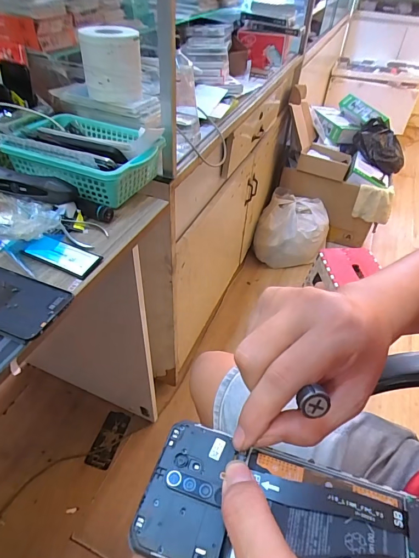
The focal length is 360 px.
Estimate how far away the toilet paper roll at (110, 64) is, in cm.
61.2
